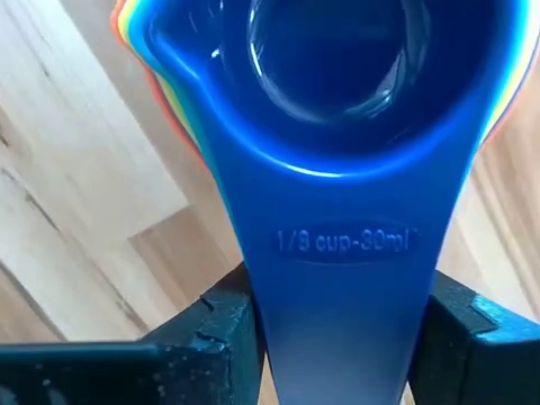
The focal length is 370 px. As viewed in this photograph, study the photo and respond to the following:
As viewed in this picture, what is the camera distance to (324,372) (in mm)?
86

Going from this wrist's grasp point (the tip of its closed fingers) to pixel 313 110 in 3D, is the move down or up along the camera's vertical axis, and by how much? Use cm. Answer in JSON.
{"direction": "up", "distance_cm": 3.9}

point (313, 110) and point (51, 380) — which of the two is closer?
point (51, 380)

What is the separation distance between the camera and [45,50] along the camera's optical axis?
0.454ft

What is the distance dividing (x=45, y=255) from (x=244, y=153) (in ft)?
0.456

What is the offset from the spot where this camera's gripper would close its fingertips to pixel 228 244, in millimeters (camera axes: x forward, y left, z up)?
(43, 34, 2)

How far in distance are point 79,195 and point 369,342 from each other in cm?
12.8

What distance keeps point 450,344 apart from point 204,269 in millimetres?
110

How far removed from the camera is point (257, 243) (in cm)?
7.1

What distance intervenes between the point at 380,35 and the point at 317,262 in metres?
0.048

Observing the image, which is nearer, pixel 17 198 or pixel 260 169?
pixel 260 169

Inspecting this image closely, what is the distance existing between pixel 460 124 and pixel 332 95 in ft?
0.093

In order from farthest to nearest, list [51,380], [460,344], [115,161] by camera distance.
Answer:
1. [115,161]
2. [460,344]
3. [51,380]

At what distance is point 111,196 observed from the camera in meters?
0.151

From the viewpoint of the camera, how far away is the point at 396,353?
0.262 feet

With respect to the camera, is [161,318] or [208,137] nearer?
[208,137]

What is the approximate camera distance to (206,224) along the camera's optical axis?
0.150 metres

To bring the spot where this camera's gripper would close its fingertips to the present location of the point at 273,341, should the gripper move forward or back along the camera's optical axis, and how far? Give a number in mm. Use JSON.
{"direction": "back", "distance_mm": 26}

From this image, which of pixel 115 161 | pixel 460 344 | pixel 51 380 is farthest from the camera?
pixel 115 161

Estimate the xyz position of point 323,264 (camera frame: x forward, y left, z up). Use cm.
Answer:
(7.1, -1.1, -1.2)

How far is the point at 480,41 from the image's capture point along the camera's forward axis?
0.193ft

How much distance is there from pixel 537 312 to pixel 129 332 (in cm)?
17.7

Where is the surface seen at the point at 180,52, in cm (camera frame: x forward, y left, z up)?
(6.3, 1.5, 2.5)

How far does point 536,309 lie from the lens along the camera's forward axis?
14.3cm

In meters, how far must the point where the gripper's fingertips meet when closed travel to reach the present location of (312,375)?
0.032

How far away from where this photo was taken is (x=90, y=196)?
6.01 inches

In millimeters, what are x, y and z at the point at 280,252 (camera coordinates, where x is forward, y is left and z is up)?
(71, -2, -10)
